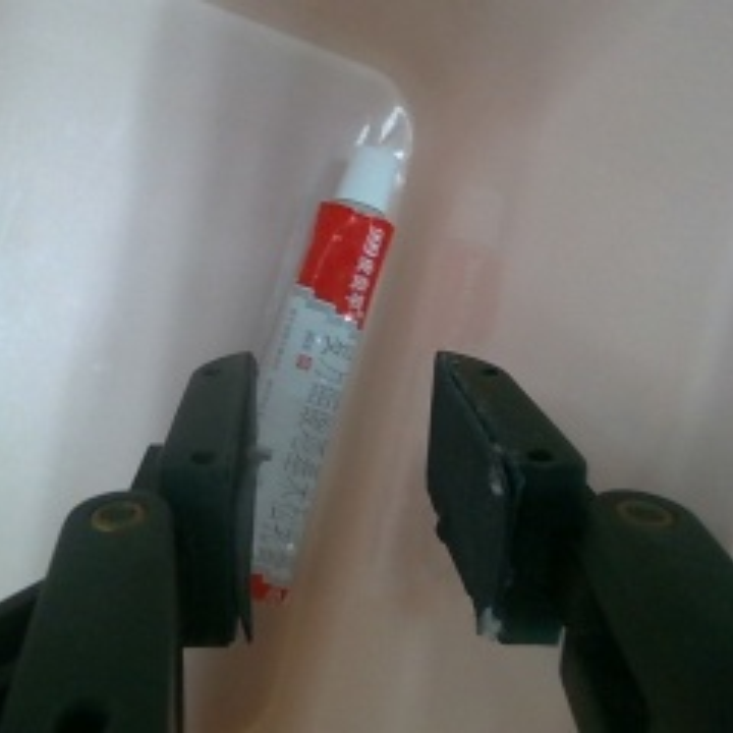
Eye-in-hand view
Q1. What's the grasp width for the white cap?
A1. 13 millimeters

